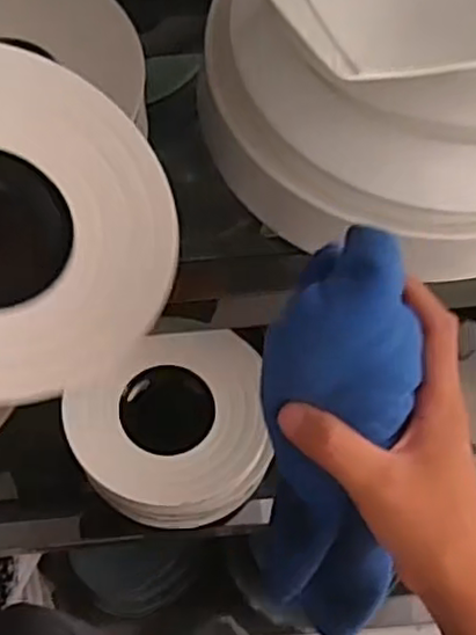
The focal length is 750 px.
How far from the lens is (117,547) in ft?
3.865

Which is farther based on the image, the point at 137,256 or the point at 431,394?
the point at 137,256

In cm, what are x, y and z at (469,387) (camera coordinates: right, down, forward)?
(24.4, 7.7, 81.2)

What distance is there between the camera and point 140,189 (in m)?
0.421

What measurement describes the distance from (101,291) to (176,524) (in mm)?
400

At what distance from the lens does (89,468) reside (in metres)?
0.692

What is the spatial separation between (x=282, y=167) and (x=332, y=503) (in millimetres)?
272

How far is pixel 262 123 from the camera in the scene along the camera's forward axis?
0.553 m

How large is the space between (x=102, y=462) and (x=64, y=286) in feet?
1.123

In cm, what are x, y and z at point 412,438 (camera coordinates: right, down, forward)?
(8.1, 5.7, 35.1)

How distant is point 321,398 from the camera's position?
33.7cm

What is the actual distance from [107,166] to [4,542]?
0.980m

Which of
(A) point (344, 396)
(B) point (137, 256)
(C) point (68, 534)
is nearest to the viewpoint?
(A) point (344, 396)

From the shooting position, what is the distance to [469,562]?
33.3 cm

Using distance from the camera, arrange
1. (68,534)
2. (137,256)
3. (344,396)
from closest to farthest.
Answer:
(344,396), (137,256), (68,534)

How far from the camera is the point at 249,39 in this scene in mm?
555

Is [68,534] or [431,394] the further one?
[68,534]

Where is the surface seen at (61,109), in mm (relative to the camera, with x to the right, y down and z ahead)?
(-97, -111, 424)

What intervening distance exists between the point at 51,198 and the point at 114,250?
0.137 ft

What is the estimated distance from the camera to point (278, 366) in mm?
347

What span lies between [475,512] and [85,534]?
1087 millimetres

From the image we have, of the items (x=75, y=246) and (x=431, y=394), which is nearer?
(x=431, y=394)

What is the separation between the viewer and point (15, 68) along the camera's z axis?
1.374 feet
